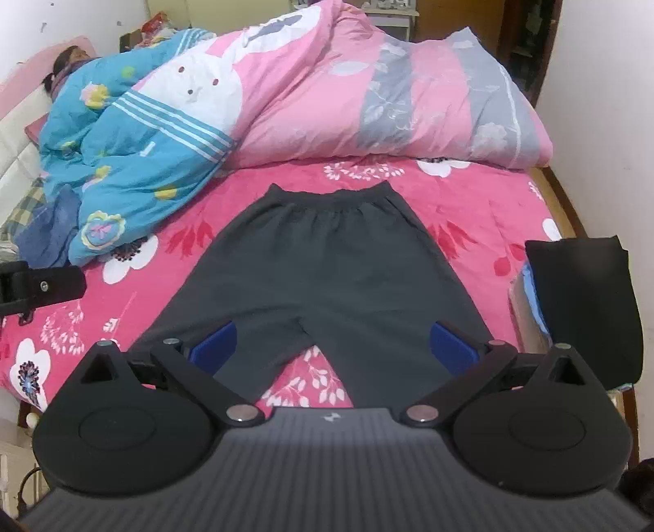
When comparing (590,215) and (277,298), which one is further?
(590,215)

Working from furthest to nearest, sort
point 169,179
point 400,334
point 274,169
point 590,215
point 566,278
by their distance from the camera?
point 590,215
point 274,169
point 169,179
point 400,334
point 566,278

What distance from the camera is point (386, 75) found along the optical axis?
70.3 centimetres

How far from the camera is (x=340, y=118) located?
648mm

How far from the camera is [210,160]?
0.643 m

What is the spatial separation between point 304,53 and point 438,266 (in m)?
0.641

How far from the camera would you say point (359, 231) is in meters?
0.613

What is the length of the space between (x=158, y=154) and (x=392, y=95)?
1.922 ft

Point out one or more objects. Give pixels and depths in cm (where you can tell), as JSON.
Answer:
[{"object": "pink floral bed", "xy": [482, 204], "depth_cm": 67.4}, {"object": "plain white wall", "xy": [605, 102]}]

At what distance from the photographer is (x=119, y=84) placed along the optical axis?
2.303 feet

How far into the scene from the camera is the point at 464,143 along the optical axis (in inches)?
26.16

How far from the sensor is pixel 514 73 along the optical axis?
175.6 centimetres

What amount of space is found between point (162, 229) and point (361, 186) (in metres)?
0.500

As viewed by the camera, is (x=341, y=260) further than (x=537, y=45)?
No

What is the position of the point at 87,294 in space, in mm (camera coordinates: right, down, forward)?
(-608, 97, 579)

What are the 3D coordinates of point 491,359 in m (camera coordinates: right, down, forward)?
(0.046, 0.030, 0.077)

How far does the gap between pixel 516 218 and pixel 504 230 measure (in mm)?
62

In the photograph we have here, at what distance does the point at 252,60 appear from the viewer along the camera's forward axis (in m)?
0.644
